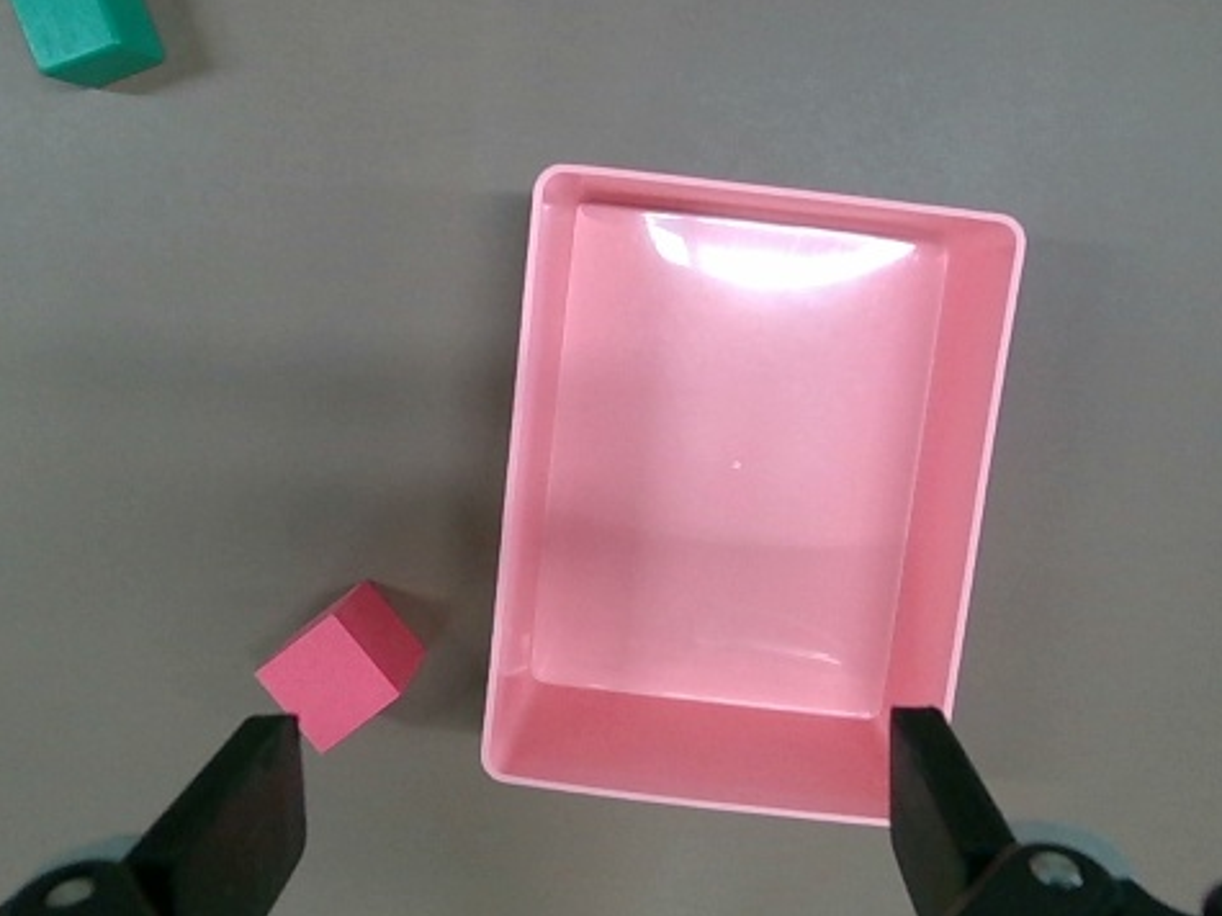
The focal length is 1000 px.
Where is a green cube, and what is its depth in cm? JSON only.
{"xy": [86, 24], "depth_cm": 52.8}
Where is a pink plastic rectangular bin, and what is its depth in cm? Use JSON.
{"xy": [755, 400], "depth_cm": 58.9}
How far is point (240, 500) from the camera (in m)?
0.608
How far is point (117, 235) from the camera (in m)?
0.590
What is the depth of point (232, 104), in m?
0.579
